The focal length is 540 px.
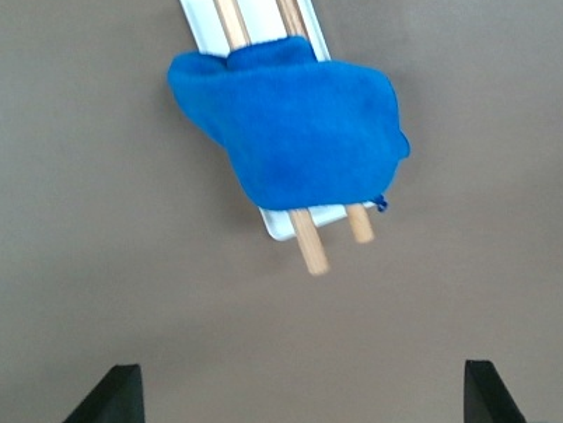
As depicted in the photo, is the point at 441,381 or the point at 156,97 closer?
the point at 156,97

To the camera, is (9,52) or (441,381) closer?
(9,52)

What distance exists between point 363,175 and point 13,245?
31.8cm

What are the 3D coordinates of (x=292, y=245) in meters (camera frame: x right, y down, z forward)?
(0.011, 0.031, 0.513)

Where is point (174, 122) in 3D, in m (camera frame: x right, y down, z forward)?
(-0.094, -0.079, 0.487)

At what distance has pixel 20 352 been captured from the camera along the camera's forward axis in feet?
1.706

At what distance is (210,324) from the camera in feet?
1.717

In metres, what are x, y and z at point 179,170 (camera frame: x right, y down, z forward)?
(-0.089, -0.038, 0.495)

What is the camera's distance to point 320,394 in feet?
1.775

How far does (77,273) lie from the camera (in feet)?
1.670

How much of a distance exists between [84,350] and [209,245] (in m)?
0.147

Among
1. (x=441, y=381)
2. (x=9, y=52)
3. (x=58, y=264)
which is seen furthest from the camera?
(x=441, y=381)

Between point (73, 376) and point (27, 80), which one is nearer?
point (27, 80)

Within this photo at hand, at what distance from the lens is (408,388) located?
54.4 centimetres

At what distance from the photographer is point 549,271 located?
1.730 feet

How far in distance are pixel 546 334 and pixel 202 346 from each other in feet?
1.129

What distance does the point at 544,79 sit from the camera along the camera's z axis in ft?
1.610

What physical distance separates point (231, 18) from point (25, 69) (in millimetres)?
225

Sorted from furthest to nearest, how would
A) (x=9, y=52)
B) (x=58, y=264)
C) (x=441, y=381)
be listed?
(x=441, y=381), (x=58, y=264), (x=9, y=52)

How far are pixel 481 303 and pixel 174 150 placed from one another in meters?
0.330

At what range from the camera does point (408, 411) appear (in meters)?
0.549

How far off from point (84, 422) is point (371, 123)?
0.999ft

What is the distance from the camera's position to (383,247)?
0.516 metres
